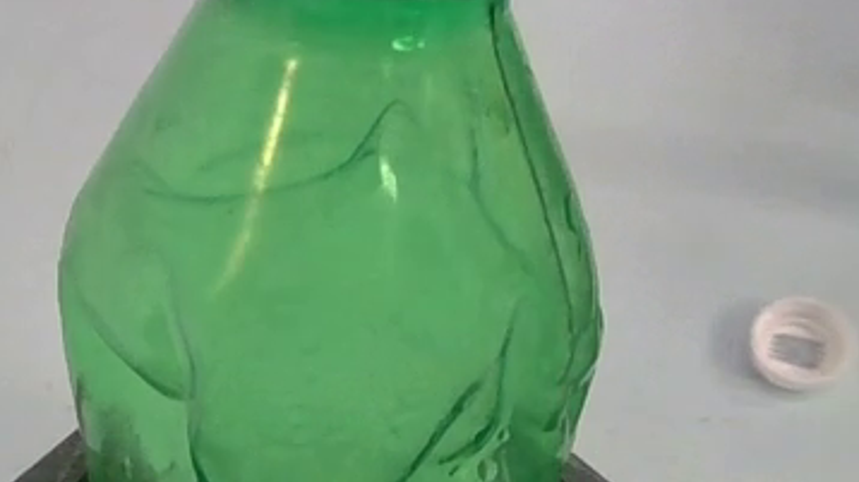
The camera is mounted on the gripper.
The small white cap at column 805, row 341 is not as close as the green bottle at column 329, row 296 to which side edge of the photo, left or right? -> left
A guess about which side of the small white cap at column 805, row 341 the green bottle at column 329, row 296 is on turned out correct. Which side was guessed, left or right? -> left
